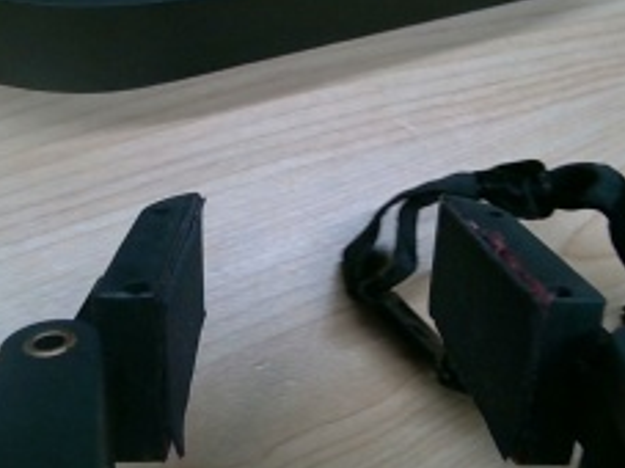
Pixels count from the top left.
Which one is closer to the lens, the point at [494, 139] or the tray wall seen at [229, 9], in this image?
tray wall seen at [229, 9]
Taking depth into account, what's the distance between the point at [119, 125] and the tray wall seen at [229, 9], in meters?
0.043
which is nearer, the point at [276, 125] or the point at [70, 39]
point at [70, 39]
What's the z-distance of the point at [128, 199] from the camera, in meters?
0.146
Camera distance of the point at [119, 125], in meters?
0.157
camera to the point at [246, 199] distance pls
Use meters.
0.154
